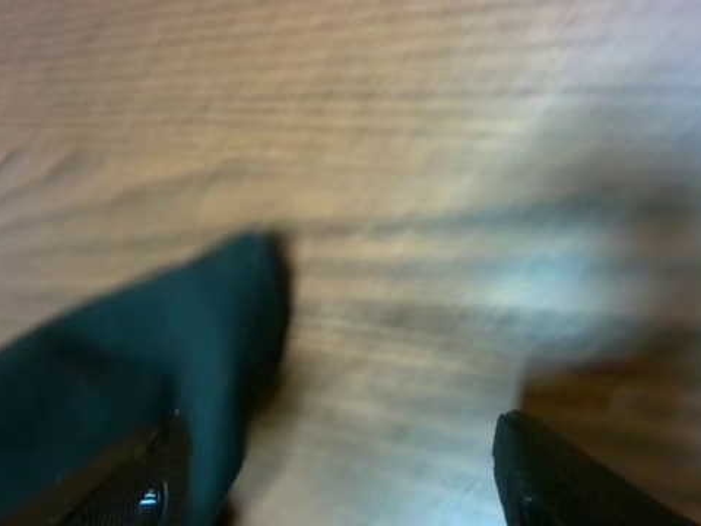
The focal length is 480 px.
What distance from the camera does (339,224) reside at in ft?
0.41

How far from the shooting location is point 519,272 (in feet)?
0.34

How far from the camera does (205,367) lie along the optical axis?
14.2cm

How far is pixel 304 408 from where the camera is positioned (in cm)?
13.3

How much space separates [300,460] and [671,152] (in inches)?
4.59

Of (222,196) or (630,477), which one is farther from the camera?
(222,196)

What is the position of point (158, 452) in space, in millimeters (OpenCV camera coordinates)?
(-32, 32, 79)

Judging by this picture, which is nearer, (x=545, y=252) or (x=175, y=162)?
(x=545, y=252)

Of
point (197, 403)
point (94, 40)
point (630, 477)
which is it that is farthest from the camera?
point (94, 40)

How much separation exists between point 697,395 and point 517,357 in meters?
0.03

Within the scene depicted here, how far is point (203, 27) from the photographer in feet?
0.47

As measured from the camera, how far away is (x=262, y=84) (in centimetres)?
13.4

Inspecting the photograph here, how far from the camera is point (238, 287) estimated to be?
0.14 m

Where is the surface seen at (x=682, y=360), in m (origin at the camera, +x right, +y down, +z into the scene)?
(0.063, 0.018, 0.090)

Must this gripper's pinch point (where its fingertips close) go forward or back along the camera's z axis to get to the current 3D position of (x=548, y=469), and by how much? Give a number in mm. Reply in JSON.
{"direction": "back", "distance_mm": 23}

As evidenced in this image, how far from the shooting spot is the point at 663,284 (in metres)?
0.09

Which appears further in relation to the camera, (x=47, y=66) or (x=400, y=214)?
(x=47, y=66)

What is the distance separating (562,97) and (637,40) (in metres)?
0.02

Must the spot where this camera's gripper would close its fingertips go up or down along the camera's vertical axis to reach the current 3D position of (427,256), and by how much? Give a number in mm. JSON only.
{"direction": "up", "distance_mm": 36}

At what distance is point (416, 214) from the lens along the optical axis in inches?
4.49

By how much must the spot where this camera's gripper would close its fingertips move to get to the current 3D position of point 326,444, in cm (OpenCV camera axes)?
(-0.4, 1.6, 3.5)

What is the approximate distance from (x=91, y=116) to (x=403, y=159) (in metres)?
0.13

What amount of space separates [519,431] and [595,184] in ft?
0.17

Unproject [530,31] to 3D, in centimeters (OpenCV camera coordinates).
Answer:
(3.8, -4.9, 9.9)

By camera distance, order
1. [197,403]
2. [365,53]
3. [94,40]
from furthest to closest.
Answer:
1. [94,40]
2. [197,403]
3. [365,53]

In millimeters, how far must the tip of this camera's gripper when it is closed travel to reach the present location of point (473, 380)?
35

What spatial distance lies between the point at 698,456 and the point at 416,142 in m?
0.09
